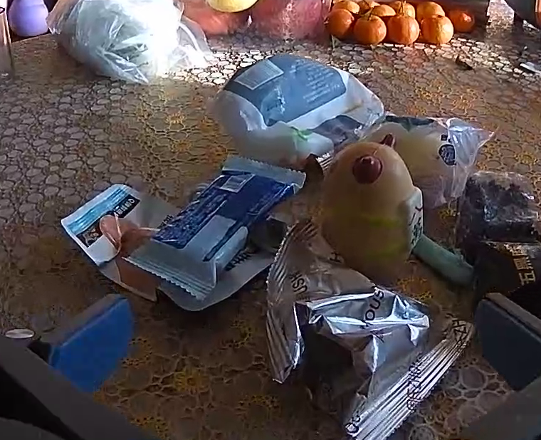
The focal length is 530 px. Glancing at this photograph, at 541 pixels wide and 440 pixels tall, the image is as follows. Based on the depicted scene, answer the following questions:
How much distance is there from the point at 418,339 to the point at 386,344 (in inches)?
0.99

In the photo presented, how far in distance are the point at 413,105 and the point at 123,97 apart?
0.26 metres

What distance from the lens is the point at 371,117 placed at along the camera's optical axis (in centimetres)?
38.6

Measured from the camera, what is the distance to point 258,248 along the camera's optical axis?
0.934 ft

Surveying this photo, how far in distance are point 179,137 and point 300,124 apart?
4.07 inches

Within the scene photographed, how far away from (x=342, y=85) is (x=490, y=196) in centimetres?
15.9

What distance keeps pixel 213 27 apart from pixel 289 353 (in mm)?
442

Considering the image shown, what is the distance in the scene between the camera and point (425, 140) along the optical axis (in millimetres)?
308

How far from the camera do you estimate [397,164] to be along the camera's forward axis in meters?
0.24

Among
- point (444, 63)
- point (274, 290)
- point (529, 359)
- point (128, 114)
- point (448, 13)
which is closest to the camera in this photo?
point (529, 359)

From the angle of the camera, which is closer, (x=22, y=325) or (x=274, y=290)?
(x=274, y=290)

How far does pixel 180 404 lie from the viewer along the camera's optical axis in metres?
0.23

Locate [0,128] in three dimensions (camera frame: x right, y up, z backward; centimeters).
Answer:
(-24.6, 7.7, -43.4)

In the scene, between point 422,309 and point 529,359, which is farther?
point 422,309

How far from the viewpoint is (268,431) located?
0.707 ft

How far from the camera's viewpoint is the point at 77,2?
492mm

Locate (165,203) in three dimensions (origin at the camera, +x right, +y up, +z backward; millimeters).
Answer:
(-65, 9, -327)

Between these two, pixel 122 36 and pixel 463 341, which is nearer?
pixel 463 341

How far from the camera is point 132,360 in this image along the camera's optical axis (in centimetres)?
24.5

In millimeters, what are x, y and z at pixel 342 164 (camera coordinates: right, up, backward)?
(34, 26, -249)

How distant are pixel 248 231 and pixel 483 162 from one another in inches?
7.98

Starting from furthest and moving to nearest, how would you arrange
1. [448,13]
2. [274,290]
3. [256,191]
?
[448,13] → [256,191] → [274,290]

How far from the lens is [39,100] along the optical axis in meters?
0.47
